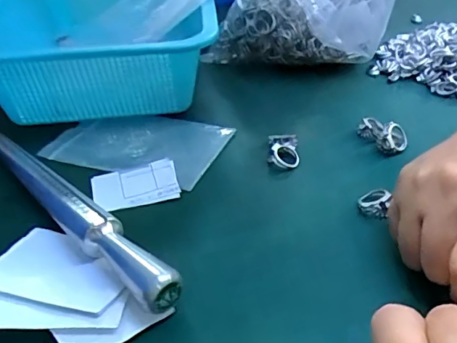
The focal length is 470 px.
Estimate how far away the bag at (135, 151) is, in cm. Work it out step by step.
Edge pixels: (37, 154), (234, 129)
Actual size ≈ 15.2 cm
Apparent size = √((234 − 37)² + (154 − 129)²) = 199 px
Depth = focal length × actual size / apparent size = 470 × 15.2 / 199 = 35.9 cm
